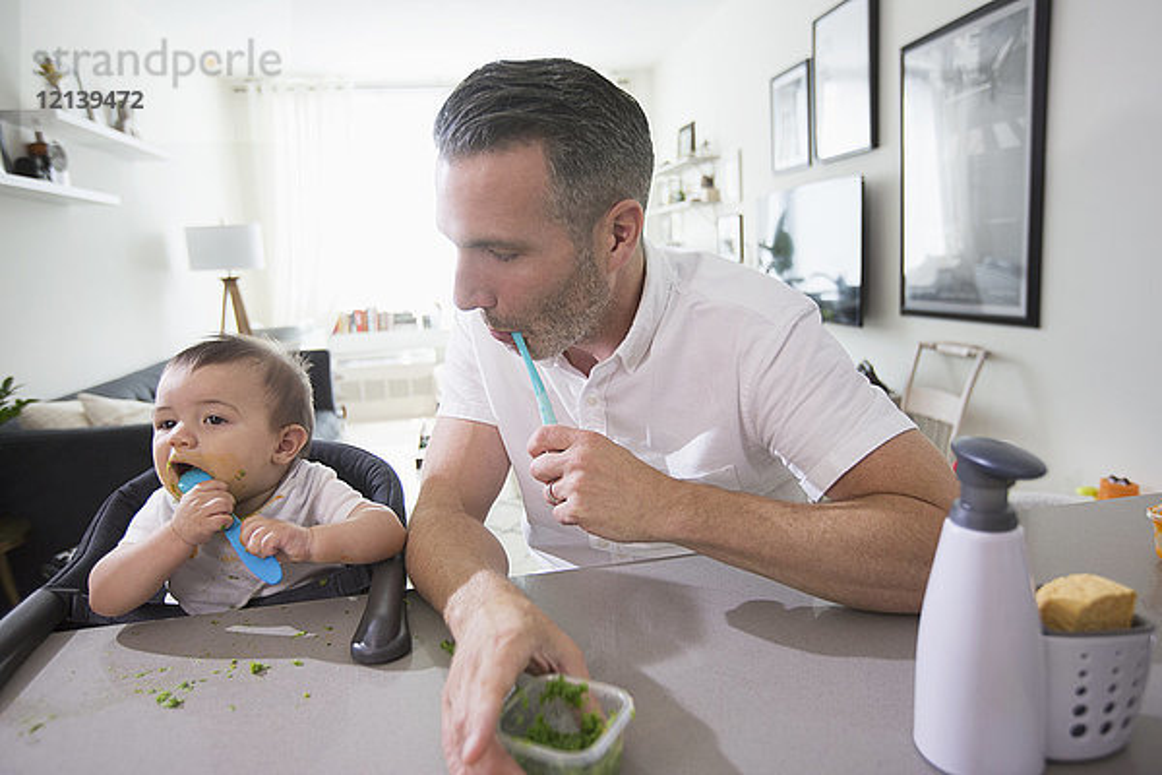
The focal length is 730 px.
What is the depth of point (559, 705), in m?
0.56
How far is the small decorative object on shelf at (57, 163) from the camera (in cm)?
328.5
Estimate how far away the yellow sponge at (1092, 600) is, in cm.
53.0
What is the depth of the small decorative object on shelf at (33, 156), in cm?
313.7
